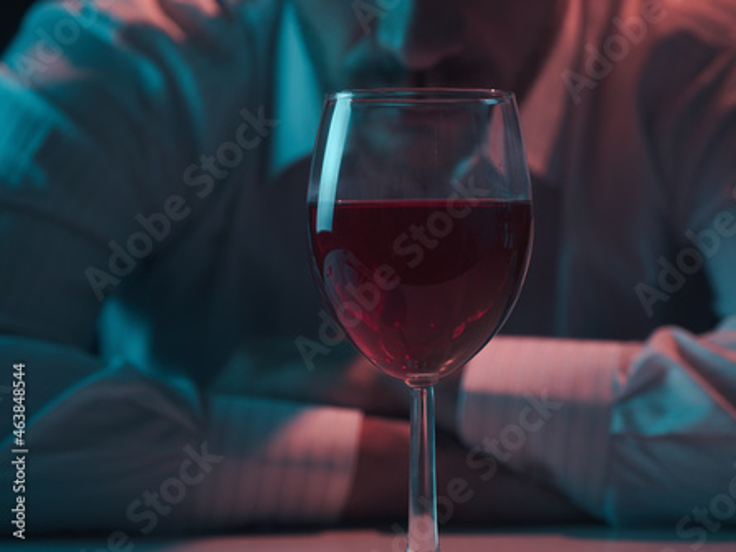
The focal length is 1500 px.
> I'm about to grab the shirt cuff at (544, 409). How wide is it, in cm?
7.3 centimeters.
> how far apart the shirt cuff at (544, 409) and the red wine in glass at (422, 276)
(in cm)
20.3 centimeters.
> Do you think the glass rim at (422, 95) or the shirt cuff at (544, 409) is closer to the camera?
The glass rim.
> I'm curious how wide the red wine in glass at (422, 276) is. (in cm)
7.2 centimeters.
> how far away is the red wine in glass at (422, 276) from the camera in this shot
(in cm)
52.2 centimeters.
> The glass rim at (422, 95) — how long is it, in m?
0.064 meters.
